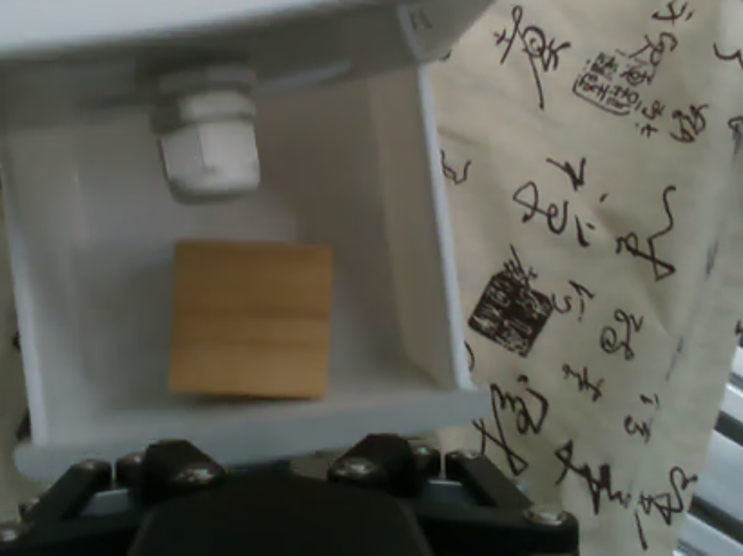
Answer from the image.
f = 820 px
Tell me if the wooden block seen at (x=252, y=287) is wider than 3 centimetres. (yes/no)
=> yes
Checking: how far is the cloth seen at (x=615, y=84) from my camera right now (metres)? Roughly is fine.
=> 0.39 metres, roughly.
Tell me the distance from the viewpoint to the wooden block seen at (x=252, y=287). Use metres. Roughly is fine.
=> Depth: 0.31 metres.
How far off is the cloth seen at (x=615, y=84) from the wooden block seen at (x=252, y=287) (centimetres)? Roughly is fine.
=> I'd say 20 centimetres.
